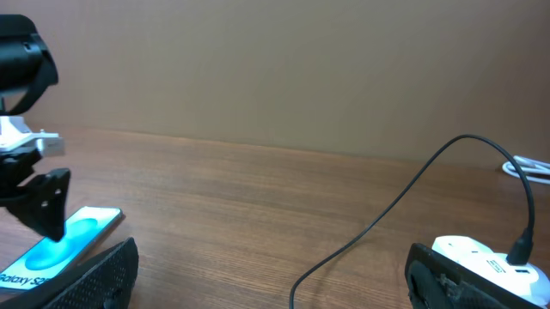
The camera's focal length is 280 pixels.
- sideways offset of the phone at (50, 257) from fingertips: Left: 265 mm.
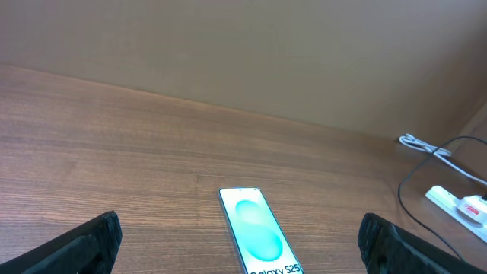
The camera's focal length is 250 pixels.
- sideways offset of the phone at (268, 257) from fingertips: Right: 29 mm.
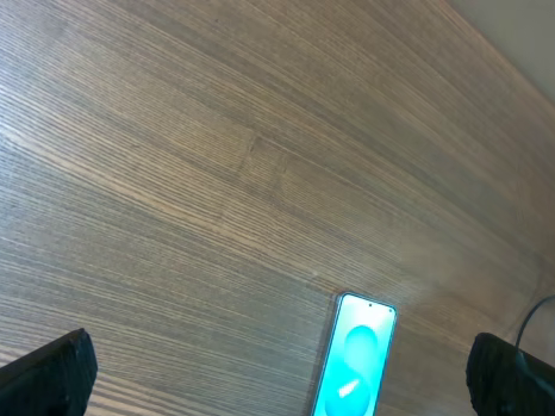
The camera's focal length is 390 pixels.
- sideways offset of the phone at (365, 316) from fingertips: Right: 75 mm.
